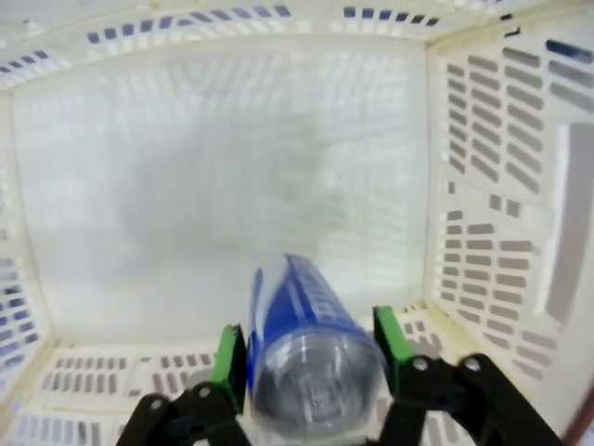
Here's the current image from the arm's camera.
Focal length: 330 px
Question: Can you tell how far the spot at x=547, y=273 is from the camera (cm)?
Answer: About 14.8cm

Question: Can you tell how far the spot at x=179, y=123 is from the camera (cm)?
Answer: About 22.1cm

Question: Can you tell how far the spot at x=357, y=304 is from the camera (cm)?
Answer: About 29.3cm

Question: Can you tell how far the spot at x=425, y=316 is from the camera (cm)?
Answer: About 28.0cm

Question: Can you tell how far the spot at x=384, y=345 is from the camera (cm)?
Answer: About 11.7cm

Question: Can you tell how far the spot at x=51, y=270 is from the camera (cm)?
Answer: About 23.5cm

